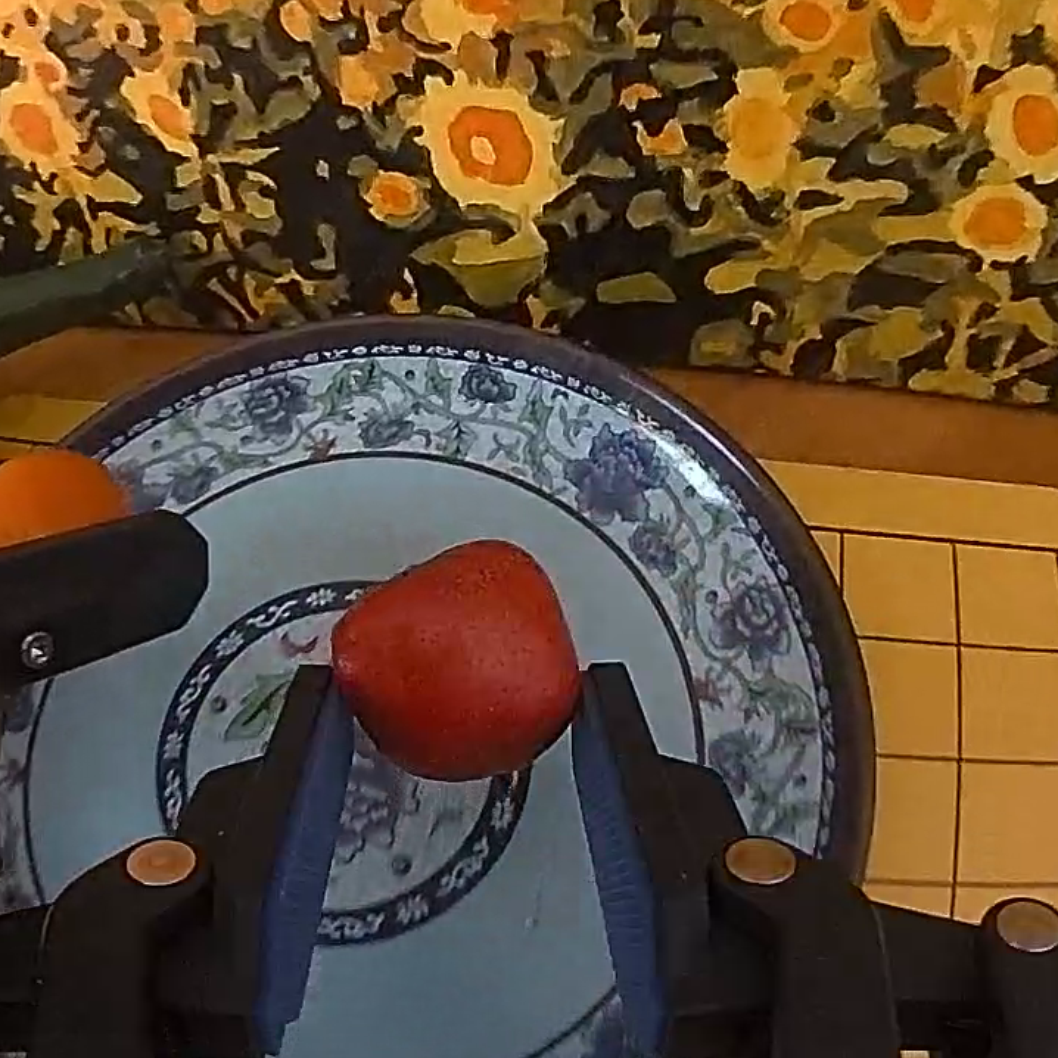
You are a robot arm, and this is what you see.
Which edge should a side-to-side scan start from, left or right, if the orange @ [41, 495] is meant to come after the red apple?
A. left
B. right
B.
If this photo were mirrored horizontally, would the red apple appear to the right or left of the orange @ [41, 495]?
A. left
B. right
A.
